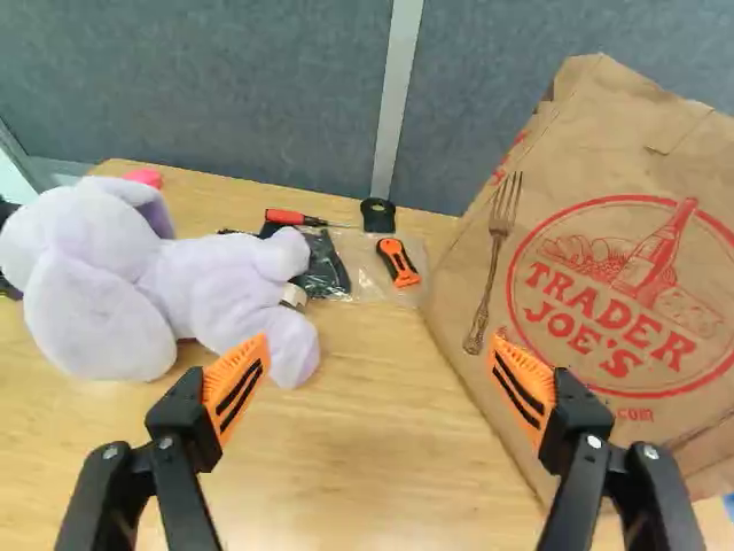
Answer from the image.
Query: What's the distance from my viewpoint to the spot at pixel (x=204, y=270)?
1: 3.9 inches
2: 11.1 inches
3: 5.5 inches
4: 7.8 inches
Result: 2
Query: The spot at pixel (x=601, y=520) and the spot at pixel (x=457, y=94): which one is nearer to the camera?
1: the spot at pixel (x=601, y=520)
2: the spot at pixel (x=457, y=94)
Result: 1
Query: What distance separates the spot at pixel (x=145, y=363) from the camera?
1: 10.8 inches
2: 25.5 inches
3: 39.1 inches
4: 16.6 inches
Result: 1
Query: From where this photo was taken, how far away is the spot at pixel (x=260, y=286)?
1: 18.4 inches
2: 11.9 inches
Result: 2
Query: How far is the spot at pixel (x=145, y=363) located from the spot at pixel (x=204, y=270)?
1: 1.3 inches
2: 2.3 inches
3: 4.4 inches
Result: 3
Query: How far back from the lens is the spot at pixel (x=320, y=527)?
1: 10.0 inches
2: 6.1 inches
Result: 1
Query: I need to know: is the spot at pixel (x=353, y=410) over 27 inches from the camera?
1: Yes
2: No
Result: 2
